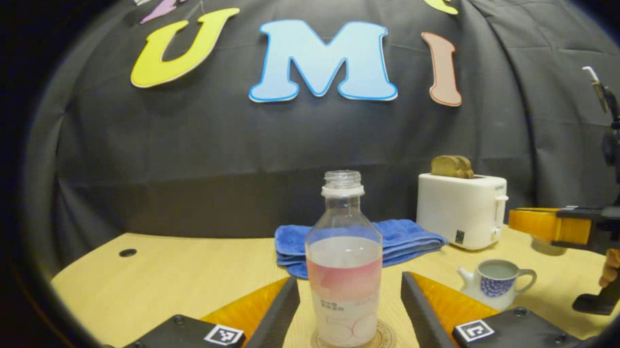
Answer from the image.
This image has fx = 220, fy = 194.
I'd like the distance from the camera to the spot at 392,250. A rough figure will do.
approximately 37 centimeters
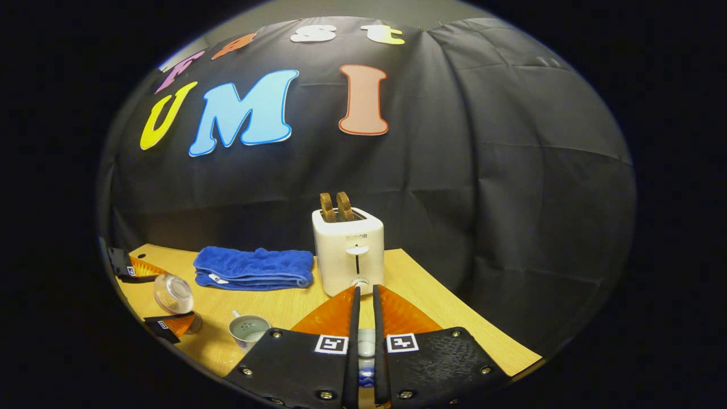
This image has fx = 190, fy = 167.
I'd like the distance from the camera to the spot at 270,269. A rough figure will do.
approximately 36 centimeters
